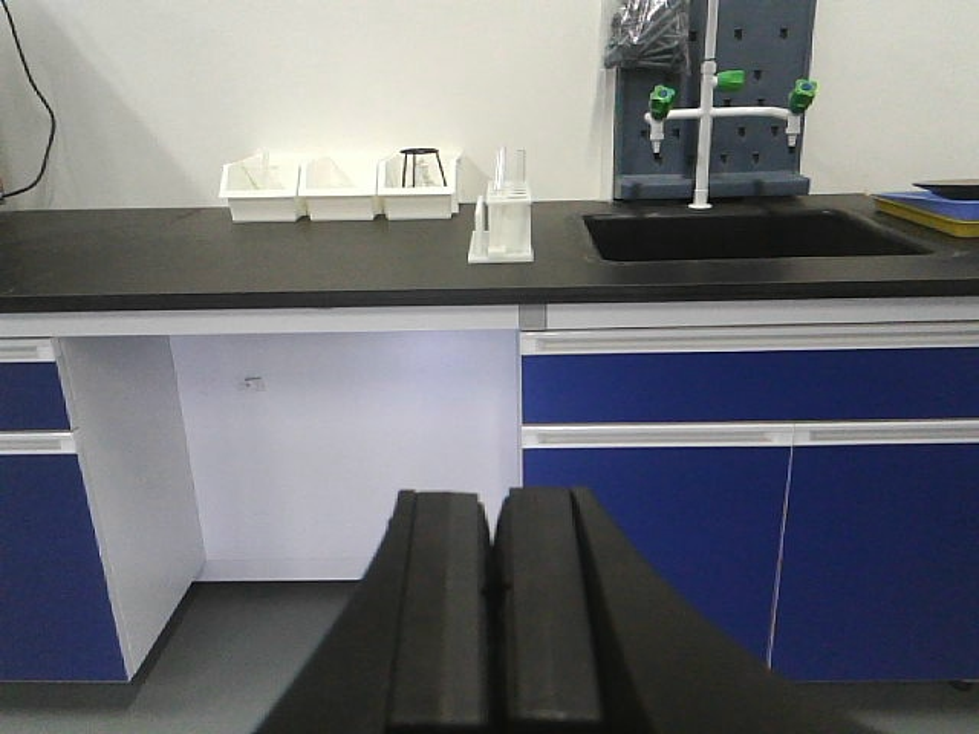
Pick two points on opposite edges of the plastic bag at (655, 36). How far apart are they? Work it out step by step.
Physical size ≈ 15.5 cm
Edge pixels: (609, 36), (687, 36)
Size in the image = 687 - 609 = 78 px
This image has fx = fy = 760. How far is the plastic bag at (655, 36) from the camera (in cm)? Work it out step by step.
Depth = focal length · physical size / size in the image = 760 · 15.5 / 78 = 151.0 cm
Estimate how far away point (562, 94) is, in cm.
165.4
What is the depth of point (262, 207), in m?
1.538
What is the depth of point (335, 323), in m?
1.040
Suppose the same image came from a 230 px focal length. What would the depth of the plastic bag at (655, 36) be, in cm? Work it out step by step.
Depth = focal length · physical size / size in the image = 230 · 15.5 / 78 = 45.7 cm
